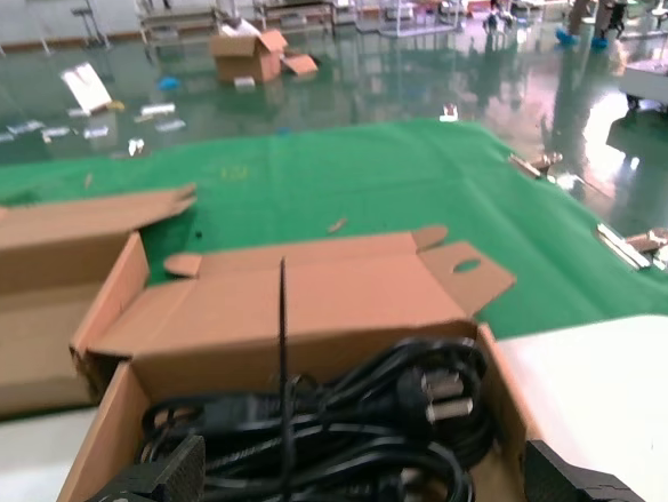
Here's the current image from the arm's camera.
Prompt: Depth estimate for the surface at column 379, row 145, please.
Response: 75.7 cm, roughly.

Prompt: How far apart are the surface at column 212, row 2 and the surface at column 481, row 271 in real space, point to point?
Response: It comes to 669.4 cm.

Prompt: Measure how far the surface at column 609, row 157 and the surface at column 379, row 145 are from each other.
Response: It's about 243.4 cm.

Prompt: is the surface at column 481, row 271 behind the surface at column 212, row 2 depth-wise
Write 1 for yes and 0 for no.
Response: 0

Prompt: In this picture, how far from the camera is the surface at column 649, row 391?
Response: Depth: 30.6 cm.

